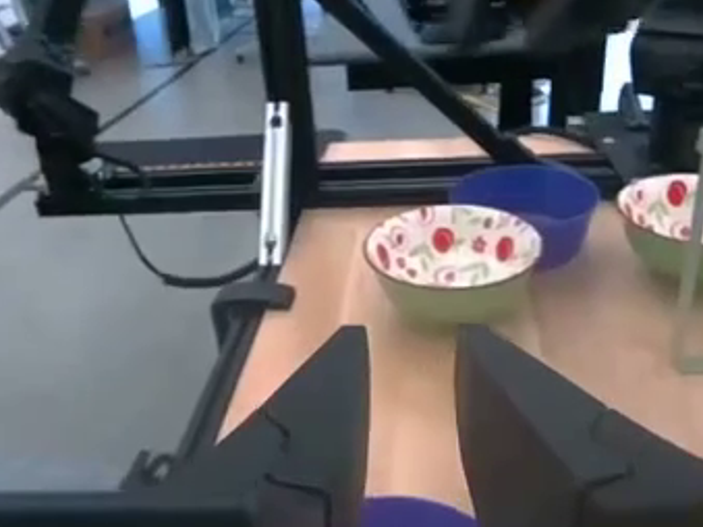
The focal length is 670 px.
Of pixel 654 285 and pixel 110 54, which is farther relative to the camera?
pixel 110 54

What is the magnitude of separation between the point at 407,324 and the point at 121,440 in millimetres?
1344

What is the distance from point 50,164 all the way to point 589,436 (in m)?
0.701

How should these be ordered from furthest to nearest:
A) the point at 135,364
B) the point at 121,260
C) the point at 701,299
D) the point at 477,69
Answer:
the point at 121,260
the point at 135,364
the point at 477,69
the point at 701,299

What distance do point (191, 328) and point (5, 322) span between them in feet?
2.110

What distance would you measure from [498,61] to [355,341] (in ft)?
3.044

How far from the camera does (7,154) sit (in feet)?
12.106

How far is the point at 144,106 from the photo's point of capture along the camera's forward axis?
13.659 ft

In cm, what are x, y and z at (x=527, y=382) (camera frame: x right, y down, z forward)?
(2.2, 1.4, 8.2)

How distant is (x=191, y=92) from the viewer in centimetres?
438.7

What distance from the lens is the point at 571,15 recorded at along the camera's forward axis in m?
0.338

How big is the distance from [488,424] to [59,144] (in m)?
0.673

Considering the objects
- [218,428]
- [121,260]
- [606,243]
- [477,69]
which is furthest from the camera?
[121,260]

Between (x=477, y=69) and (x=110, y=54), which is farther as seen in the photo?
(x=110, y=54)

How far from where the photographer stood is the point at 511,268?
0.486 m

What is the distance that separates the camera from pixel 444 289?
0.435 metres

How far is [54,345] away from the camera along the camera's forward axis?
2.011 metres

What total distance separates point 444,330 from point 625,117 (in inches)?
16.58

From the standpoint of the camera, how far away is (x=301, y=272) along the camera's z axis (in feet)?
1.823

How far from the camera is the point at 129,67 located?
201.20 inches

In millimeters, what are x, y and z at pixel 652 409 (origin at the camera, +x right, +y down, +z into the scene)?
(173, 84, 387)

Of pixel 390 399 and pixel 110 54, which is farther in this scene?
pixel 110 54

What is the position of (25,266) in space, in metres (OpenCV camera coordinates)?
(-1.212, 0.010, 2.491)
